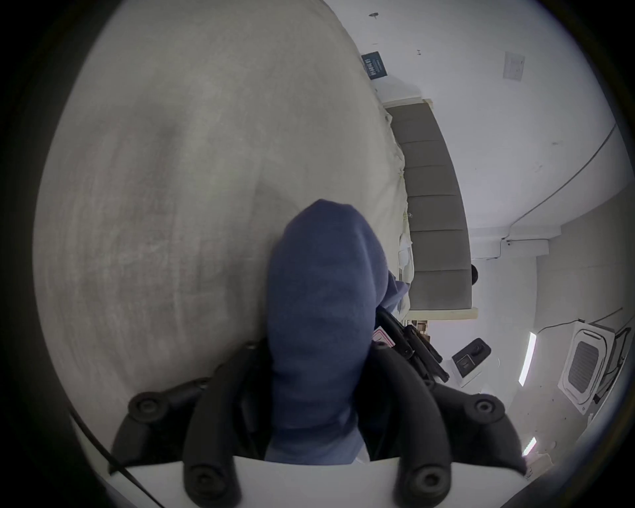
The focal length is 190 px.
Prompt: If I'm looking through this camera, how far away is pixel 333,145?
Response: 162 millimetres, roughly.

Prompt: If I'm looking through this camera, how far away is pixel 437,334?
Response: 3184 millimetres, roughly.

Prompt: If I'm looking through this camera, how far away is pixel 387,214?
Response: 392 millimetres, roughly.

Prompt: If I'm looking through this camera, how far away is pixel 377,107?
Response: 500 millimetres, roughly.

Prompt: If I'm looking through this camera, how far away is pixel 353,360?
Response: 77 millimetres, roughly.

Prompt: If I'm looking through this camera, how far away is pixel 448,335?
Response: 3090 millimetres, roughly.

